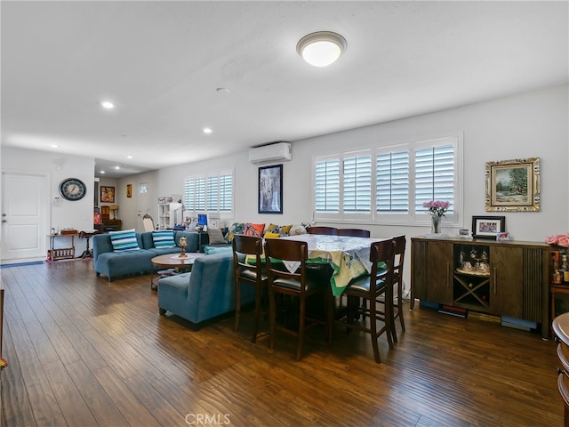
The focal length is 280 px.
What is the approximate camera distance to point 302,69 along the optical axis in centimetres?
271

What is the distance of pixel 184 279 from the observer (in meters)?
3.12

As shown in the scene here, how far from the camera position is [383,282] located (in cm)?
244

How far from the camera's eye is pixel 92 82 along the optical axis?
2.98 metres

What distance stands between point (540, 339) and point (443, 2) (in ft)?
10.0

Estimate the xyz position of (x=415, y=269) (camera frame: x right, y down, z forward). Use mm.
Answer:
(1649, 710, 3533)

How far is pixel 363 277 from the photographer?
8.44 feet

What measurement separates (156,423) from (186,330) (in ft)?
4.23

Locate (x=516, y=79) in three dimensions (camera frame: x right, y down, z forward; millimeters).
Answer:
(2372, -1370, 2877)

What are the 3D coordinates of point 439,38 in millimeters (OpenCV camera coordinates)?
(1212, -1365, 2195)

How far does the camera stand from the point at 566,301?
9.51ft

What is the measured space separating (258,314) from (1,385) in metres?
1.83

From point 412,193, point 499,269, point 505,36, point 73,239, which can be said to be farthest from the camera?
point 73,239

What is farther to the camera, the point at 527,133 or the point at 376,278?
the point at 527,133

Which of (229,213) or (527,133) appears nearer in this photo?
(527,133)

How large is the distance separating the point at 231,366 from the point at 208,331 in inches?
28.9

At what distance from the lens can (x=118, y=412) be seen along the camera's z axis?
170cm

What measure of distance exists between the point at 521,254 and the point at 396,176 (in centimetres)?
176

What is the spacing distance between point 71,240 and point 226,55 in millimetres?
7108

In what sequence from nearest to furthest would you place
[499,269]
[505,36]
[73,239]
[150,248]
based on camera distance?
[505,36] → [499,269] → [150,248] → [73,239]

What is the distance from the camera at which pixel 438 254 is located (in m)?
3.37

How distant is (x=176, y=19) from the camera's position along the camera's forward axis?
1991mm

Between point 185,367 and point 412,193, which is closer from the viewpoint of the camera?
point 185,367
